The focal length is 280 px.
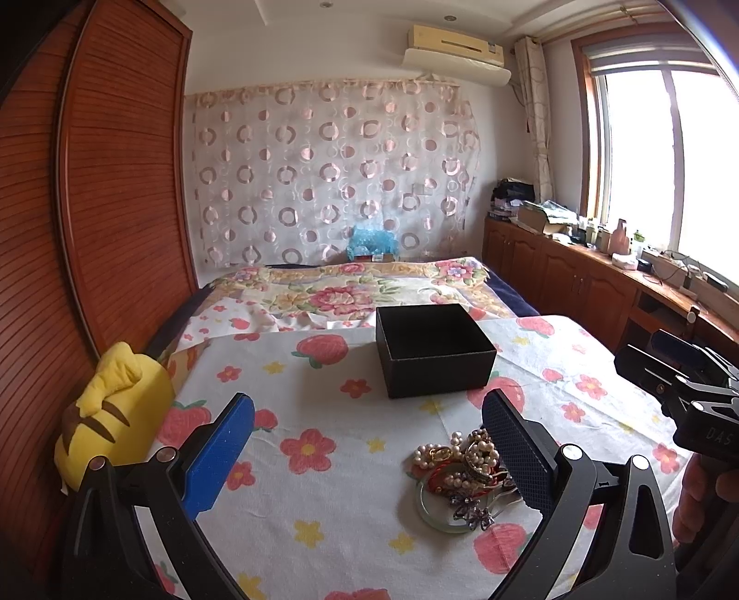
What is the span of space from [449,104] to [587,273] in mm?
1617

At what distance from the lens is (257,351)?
40.1cm

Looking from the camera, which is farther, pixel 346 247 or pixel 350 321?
pixel 346 247

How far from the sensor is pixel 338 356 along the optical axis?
1.295 ft

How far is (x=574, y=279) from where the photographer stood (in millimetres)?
1304

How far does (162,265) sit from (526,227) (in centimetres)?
213.8

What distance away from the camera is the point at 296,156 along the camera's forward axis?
5.924 ft

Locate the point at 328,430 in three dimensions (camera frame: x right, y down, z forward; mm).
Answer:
(-43, 122, 277)

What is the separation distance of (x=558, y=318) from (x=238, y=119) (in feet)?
7.46

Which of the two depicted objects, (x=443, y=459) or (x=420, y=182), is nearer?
(x=443, y=459)

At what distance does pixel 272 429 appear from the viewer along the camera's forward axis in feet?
0.90

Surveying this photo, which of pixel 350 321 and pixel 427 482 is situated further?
pixel 350 321

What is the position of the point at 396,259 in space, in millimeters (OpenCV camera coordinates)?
(205, -416, 2130)

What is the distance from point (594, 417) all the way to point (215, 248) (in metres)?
2.40

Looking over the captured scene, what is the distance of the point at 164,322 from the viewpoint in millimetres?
898

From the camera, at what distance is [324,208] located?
2.02 m

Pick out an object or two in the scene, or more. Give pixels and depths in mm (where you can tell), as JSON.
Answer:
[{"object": "wooden cabinet", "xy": [601, 282], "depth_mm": 1101}, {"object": "yellow plush toy", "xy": [111, 416]}, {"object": "wooden wardrobe", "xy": [93, 208]}, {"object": "floral quilt", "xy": [351, 291], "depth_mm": 1298}, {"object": "strawberry-print cloth", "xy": [342, 462], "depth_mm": 243}]

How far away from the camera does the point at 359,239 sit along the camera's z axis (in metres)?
2.15
